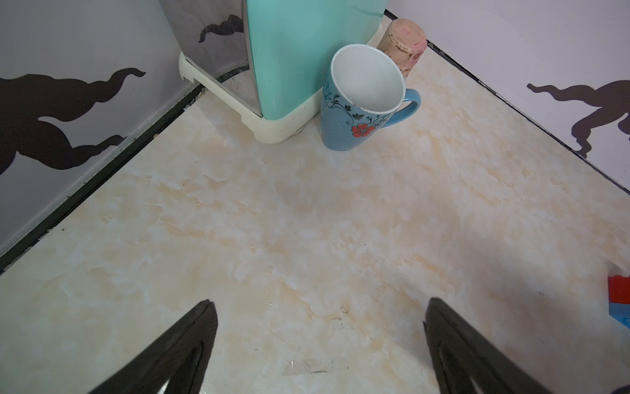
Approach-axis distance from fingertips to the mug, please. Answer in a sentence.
The forward offset of the mug from the gripper's fingertips along the tool axis is 22.6 centimeters.

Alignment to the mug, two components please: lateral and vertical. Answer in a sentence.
The sideways and vertical offset from the gripper's axis to the mug is 5.7 centimeters to the right and 6.6 centimeters up.

